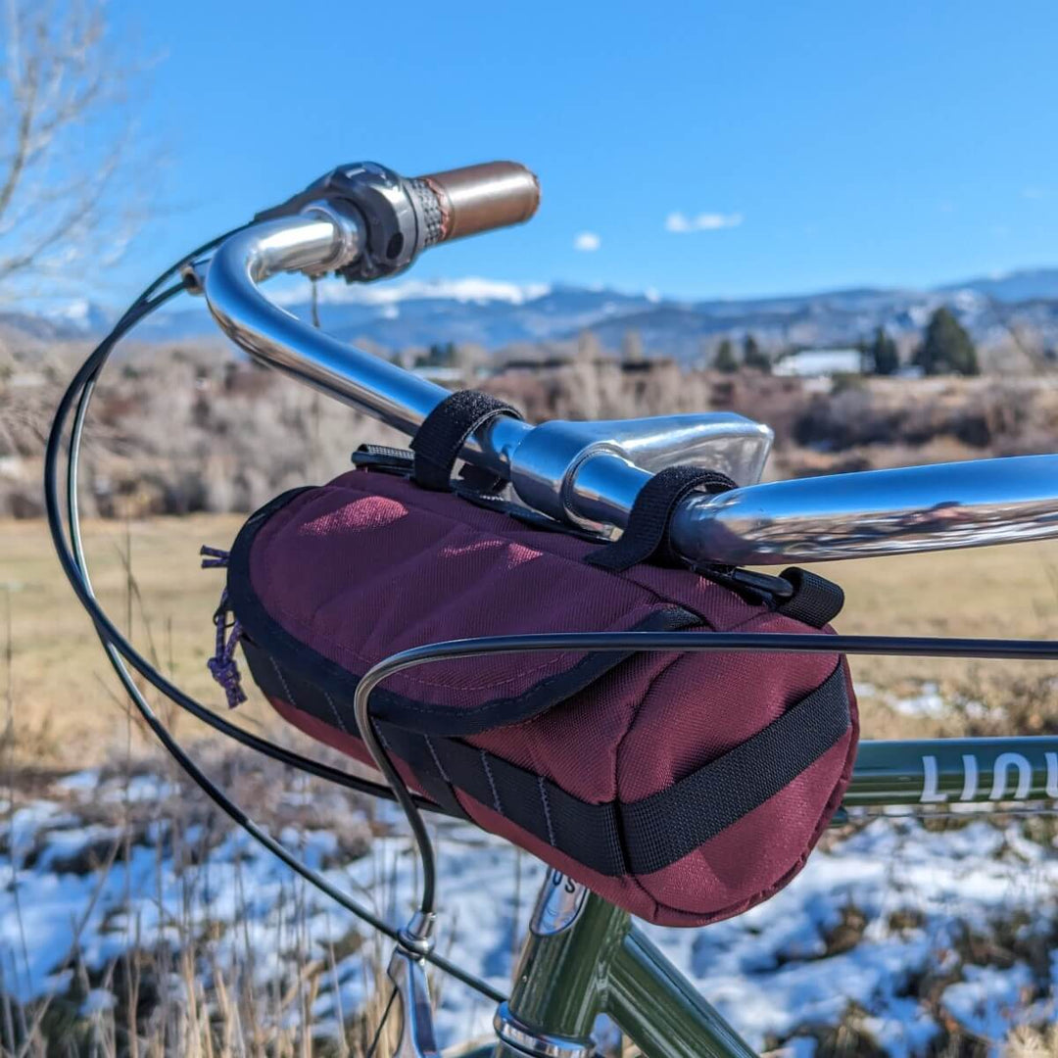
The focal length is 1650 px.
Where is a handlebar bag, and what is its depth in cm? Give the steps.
Position in the image: (548, 724)
Opposite edges: (235, 542), (828, 821)
Apparent span = sqrt((828 - 235)^2 + (821 - 542)^2) = 655 px
Physical span: about 25.6 cm
Depth = focal length * physical span / apparent span = 1650 * 25.6 / 655 = 64.5 cm
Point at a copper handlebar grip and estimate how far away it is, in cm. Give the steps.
Position in the image: (483, 197)
Opposite edges: (437, 203), (539, 188)
Apparent span = sqrt((539 - 437)^2 + (203 - 188)^2) = 103 px
Physical span: about 5.6 cm
Depth = focal length * physical span / apparent span = 1650 * 5.6 / 103 = 89.7 cm
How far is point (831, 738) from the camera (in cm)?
65.0
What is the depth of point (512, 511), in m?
0.716
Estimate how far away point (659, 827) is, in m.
0.613
